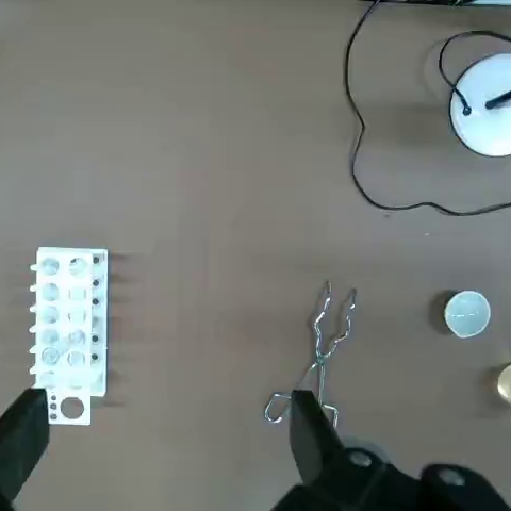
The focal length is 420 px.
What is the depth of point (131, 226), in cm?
60.1
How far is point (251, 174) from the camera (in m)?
0.59
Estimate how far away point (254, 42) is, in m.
0.58
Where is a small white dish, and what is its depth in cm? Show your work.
Pixel: (467, 309)
Edges: (451, 330), (484, 297)
Size in the image = √((484 - 451)² + (330 - 297)²) = 47 px
Actual size ≈ 6.7 cm
Distance = focal length · actual size / size in the image = 420 · 6.7 / 47 = 59.9 cm
